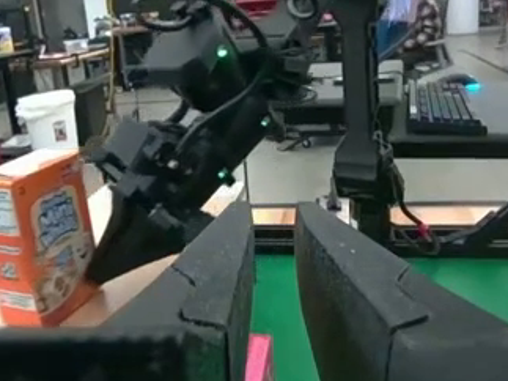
The side of the gripper that the orange box at (29, 194) is on is the left.
The approach depth from the fingertips to the orange box at (29, 194) is about 22.1 centimeters.
